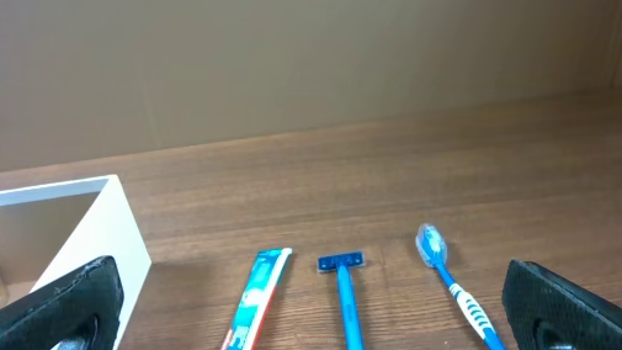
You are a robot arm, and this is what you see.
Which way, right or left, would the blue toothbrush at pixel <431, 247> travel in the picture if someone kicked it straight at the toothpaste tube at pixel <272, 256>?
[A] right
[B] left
B
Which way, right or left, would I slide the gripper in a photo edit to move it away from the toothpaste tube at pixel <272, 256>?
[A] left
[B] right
B
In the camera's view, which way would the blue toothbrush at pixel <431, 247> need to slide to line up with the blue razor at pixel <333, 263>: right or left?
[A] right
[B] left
B
